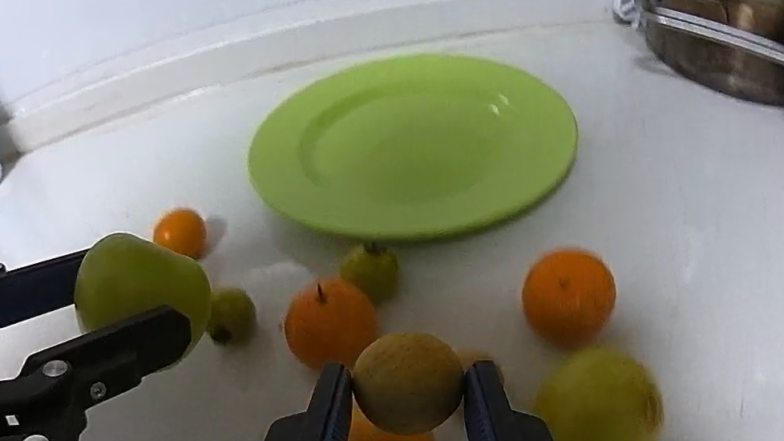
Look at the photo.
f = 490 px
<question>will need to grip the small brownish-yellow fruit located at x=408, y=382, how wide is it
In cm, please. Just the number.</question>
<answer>2.8</answer>
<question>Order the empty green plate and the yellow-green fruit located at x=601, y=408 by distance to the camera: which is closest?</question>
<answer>yellow-green fruit</answer>
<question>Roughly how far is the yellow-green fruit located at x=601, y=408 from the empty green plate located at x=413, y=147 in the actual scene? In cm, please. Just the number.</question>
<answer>22.5</answer>
